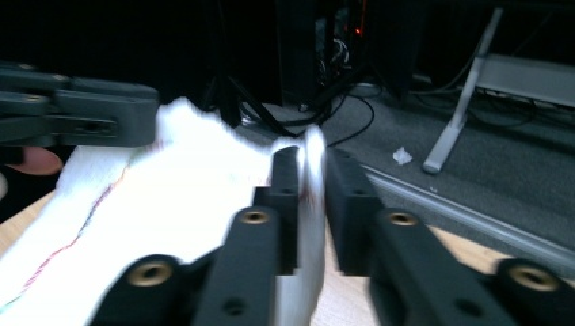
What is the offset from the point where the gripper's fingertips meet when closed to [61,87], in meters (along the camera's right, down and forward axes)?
(-0.122, -0.044, 0.034)

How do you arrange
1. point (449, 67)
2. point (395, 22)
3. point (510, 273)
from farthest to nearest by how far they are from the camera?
1. point (449, 67)
2. point (395, 22)
3. point (510, 273)

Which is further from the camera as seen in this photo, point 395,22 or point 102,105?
point 395,22

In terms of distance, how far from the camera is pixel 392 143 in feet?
4.763

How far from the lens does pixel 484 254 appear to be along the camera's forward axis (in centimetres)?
32.5

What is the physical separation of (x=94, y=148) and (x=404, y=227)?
160 mm

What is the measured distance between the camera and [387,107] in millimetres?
1702

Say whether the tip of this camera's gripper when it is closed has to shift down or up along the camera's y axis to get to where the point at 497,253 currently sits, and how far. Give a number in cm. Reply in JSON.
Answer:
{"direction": "down", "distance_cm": 9.4}

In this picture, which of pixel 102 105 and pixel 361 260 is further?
pixel 102 105

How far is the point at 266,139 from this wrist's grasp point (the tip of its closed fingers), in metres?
1.416

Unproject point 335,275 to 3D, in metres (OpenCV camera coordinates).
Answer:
(0.053, 0.123, 0.322)

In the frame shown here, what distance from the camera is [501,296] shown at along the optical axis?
0.173ft

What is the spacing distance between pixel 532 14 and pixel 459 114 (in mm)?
498

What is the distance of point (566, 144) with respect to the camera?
1342 mm

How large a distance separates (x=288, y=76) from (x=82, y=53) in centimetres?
91.8

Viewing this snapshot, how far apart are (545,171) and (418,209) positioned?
60.9 centimetres

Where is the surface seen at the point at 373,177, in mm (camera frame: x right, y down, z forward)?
(376, 63, 1281)

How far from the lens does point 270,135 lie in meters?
1.542

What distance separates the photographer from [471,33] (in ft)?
4.980

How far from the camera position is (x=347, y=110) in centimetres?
170.8

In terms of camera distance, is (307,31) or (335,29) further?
(335,29)

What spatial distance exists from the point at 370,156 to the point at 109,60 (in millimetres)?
1148

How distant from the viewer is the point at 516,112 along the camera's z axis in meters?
1.559

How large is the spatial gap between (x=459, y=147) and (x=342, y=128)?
0.564 meters

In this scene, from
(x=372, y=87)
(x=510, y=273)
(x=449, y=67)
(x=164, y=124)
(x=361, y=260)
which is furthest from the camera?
(x=372, y=87)

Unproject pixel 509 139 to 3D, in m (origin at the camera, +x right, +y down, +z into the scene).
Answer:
(1.064, -0.112, 1.400)

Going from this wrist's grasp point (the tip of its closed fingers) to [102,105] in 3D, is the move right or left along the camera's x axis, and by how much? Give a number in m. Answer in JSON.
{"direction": "left", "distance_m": 0.093}
